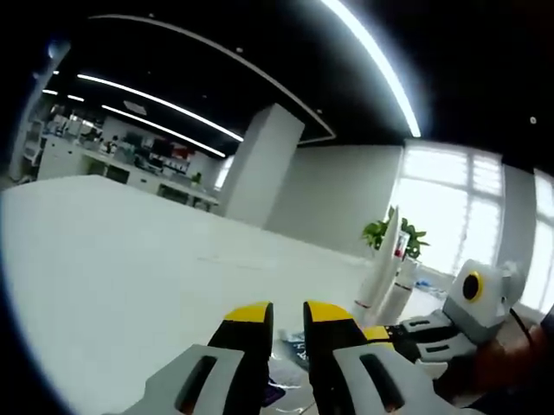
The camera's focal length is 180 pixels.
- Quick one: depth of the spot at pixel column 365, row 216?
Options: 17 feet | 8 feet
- 8 feet
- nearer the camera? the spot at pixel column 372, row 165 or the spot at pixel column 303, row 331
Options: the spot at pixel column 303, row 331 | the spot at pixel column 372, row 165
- the spot at pixel column 303, row 331
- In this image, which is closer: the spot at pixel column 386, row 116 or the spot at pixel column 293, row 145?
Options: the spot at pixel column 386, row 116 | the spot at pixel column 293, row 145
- the spot at pixel column 386, row 116
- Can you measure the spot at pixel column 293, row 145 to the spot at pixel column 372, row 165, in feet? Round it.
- 4 feet
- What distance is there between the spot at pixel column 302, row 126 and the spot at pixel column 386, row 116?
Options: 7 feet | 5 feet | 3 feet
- 5 feet
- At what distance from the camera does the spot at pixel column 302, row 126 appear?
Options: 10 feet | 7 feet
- 10 feet
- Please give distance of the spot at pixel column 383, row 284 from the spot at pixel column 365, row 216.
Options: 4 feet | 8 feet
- 8 feet
